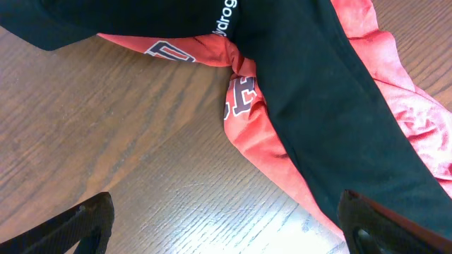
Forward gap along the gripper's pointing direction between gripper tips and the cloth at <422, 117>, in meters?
0.160
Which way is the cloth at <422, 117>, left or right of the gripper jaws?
right
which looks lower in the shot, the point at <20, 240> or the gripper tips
the point at <20, 240>
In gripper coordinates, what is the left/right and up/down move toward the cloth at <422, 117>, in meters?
0.217 to the right, then 0.024 down
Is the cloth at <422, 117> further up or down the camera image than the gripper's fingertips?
up
